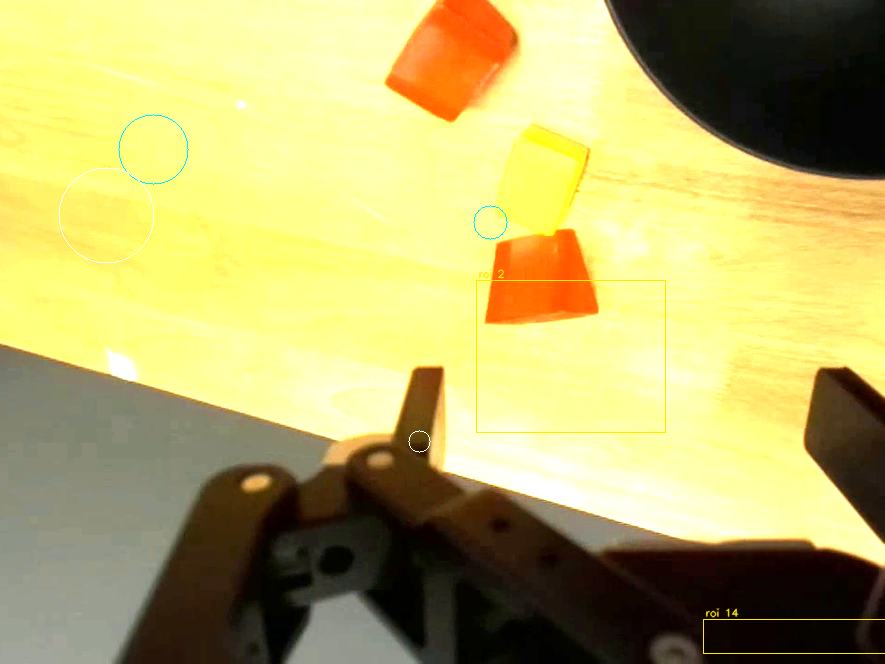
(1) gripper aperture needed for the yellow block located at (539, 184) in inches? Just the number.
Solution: 1.2
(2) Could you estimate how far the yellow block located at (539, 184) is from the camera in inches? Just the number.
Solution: 11.2
